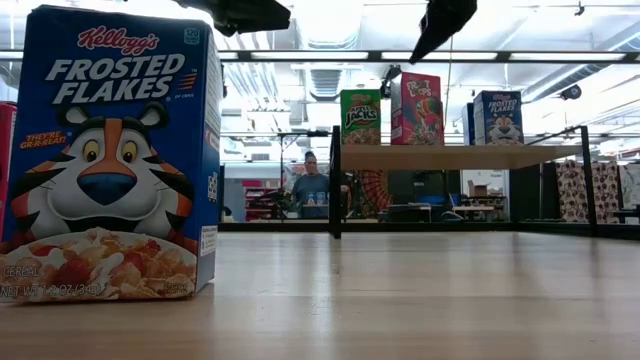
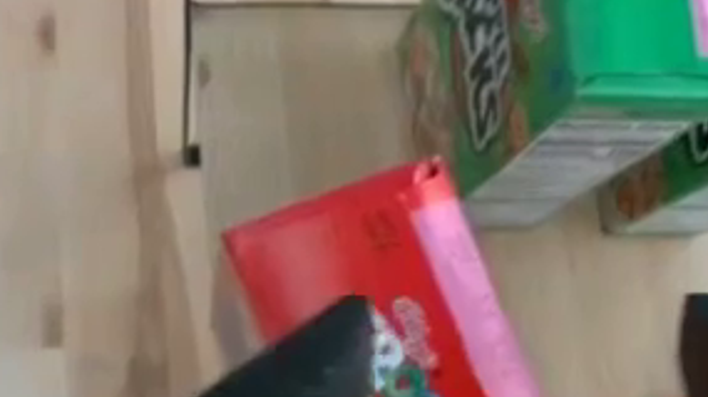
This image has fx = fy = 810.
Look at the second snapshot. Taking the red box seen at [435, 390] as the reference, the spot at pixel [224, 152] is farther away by 13.7 centimeters.
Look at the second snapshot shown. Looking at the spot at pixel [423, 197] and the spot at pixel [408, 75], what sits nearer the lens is the spot at pixel [423, 197].
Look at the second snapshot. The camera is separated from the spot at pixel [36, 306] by 38.6 centimeters.
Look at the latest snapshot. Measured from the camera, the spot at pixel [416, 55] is 26.9 centimeters away.
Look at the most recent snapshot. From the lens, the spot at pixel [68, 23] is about 42.8 centimeters away.
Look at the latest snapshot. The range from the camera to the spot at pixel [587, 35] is 16.6 centimeters.
